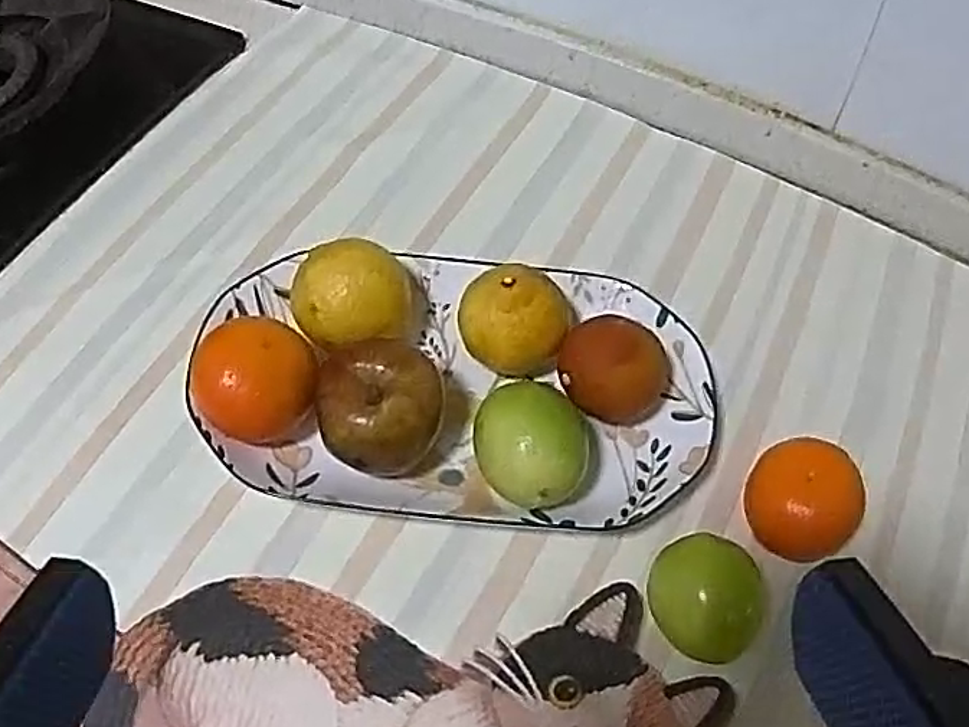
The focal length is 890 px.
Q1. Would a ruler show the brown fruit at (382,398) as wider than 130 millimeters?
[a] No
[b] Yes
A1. [a] No

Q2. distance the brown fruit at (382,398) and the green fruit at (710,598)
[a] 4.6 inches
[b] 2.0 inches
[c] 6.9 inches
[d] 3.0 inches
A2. [c] 6.9 inches

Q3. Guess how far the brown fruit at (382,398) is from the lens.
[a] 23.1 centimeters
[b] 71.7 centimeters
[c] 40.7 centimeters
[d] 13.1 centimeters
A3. [c] 40.7 centimeters

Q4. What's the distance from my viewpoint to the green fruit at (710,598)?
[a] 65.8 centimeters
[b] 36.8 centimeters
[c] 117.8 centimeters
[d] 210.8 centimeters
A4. [b] 36.8 centimeters

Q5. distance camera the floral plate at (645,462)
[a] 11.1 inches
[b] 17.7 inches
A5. [b] 17.7 inches

